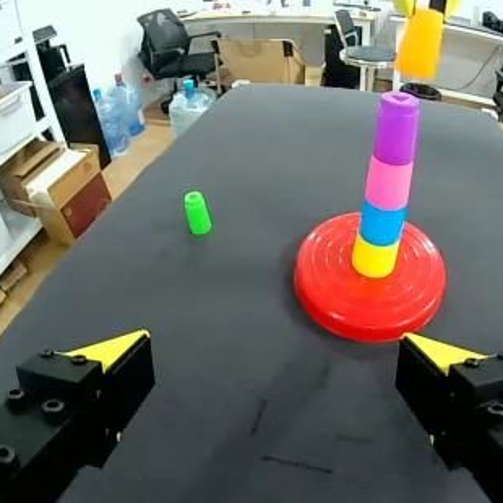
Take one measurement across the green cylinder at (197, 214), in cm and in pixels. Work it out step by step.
Actual size ~ 6.2 cm
Opposite edges: (192, 191), (202, 234)
Size in pixels = sqrt((202 - 192)**2 + (234 - 191)**2) = 44 px
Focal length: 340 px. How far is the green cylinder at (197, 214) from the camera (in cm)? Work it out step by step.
Depth = focal length * actual size / size in pixels = 340 * 6.2 / 44 = 47.9 cm
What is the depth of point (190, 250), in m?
0.447
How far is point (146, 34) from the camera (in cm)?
229.0
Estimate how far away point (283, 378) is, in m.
0.301
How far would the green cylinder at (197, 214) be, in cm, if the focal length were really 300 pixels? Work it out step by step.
Depth = focal length * actual size / size in pixels = 300 * 6.2 / 44 = 42.3 cm
